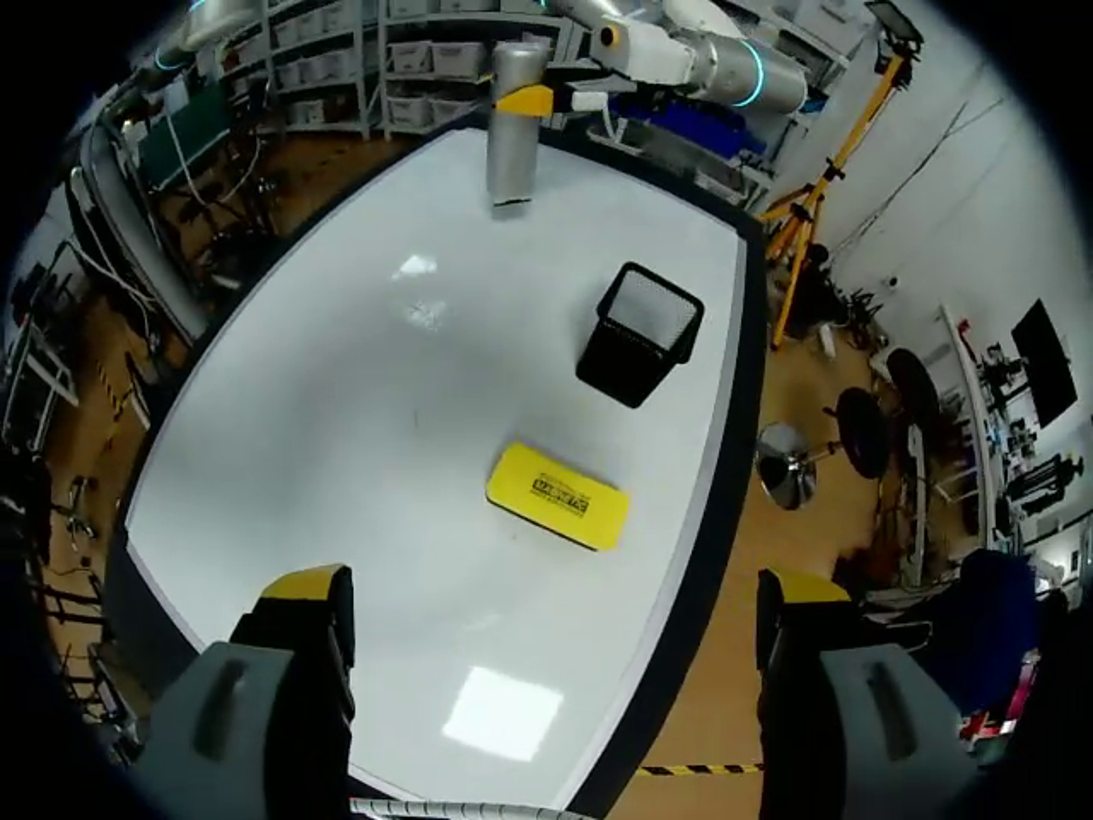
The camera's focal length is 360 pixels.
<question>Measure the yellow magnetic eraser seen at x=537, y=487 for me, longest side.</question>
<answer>The estimate for the length of the yellow magnetic eraser seen at x=537, y=487 is 108 millimeters.</answer>
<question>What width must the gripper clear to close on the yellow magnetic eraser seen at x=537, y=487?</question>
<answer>The real width of the yellow magnetic eraser seen at x=537, y=487 is roughly 48 millimeters.</answer>
